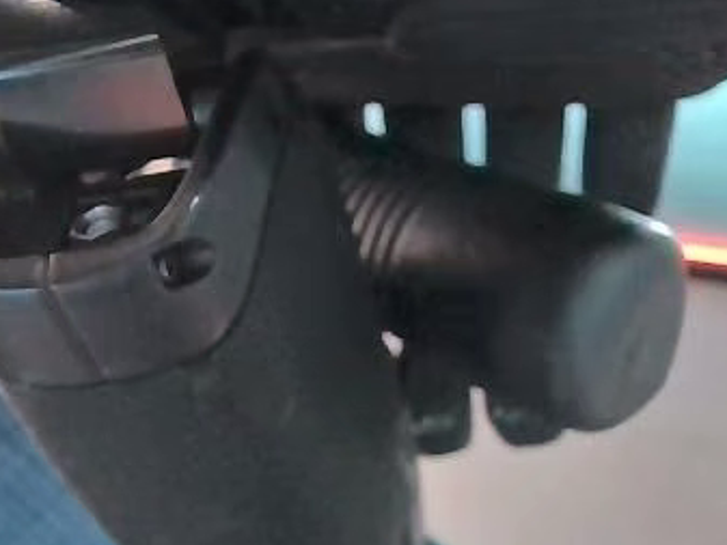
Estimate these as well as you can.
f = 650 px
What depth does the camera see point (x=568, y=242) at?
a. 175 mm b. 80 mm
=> b. 80 mm
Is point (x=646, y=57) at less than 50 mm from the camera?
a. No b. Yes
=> a. No
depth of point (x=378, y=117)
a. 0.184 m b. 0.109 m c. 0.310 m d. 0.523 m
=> b. 0.109 m
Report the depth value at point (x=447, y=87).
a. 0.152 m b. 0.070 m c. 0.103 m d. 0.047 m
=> b. 0.070 m
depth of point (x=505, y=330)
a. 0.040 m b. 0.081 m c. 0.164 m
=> b. 0.081 m
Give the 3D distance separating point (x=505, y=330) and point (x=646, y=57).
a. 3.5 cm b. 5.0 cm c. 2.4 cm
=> a. 3.5 cm
